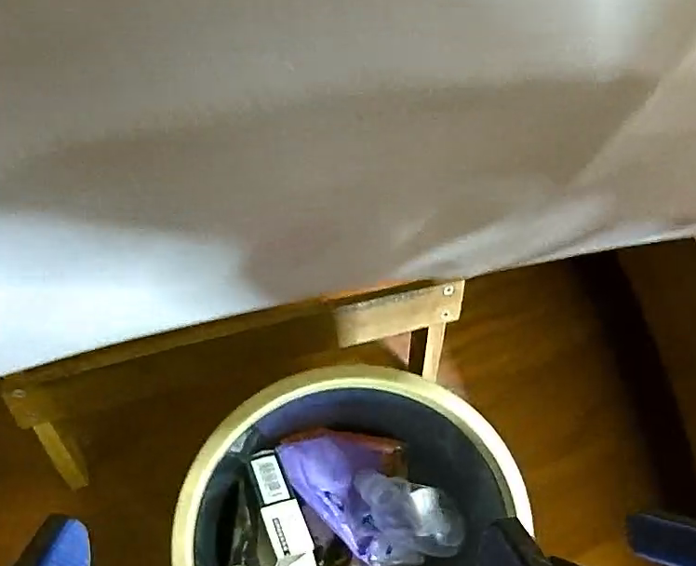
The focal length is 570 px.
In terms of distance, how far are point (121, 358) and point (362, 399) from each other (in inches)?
8.10

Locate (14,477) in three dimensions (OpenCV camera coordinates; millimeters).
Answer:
(-378, 212, 543)

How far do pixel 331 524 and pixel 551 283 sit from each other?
1.590ft

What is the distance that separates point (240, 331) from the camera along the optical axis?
484mm

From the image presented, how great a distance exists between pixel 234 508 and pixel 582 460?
46.1 centimetres

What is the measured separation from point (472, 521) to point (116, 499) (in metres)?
0.381

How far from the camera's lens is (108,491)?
1.834ft

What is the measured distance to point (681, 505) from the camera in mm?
653

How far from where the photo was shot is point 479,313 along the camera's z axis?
2.423 ft

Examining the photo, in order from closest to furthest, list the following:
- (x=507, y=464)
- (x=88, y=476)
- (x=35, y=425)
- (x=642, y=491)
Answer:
(x=507, y=464)
(x=35, y=425)
(x=88, y=476)
(x=642, y=491)

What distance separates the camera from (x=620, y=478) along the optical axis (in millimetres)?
677

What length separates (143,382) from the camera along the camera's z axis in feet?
1.568

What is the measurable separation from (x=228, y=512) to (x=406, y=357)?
313 millimetres

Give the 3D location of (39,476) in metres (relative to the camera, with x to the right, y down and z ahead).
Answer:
(-0.346, 0.210, 0.550)

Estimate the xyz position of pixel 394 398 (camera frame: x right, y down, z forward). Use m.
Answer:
(0.036, 0.086, 0.425)

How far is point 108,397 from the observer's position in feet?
1.548

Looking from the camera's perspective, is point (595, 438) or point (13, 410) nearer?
point (13, 410)

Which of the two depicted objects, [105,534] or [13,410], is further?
[105,534]

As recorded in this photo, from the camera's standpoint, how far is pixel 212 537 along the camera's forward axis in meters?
0.408

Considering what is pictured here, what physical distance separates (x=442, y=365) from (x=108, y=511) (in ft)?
1.413

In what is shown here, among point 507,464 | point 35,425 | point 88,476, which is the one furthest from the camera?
point 88,476

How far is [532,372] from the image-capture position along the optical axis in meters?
0.717

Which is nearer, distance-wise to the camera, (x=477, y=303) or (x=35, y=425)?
(x=35, y=425)
